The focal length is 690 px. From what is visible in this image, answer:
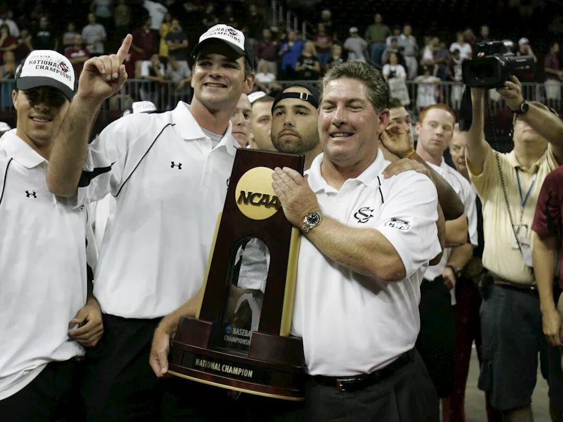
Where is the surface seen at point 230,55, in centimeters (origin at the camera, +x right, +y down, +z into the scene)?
(-21, -65, 289)

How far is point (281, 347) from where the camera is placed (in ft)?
7.58

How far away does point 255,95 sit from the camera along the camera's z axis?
5.34 meters

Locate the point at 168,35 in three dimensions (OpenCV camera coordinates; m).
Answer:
(-2.32, -3.60, 14.13)

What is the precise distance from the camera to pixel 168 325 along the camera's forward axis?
2587mm

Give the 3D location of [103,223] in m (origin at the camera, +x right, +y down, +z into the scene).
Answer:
(-0.85, 0.06, 3.28)

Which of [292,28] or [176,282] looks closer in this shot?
[176,282]

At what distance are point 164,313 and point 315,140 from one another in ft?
3.93

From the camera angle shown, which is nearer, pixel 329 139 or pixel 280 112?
pixel 329 139

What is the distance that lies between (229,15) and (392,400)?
14.8 m

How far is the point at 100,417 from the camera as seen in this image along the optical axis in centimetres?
262

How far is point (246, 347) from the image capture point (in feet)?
7.73

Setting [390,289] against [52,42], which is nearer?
[390,289]

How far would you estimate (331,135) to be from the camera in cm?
254

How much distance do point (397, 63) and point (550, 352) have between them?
10.9 m

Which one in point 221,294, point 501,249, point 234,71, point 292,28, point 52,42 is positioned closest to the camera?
point 221,294

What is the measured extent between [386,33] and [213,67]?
45.4ft

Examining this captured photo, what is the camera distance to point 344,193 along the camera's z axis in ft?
8.40

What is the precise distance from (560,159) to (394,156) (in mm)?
1708

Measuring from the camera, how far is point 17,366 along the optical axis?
7.98ft

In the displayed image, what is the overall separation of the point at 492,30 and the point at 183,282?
1767cm

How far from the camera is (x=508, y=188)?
4.47 metres

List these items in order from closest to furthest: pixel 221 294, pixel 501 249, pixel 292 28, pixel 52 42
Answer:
pixel 221 294, pixel 501 249, pixel 52 42, pixel 292 28
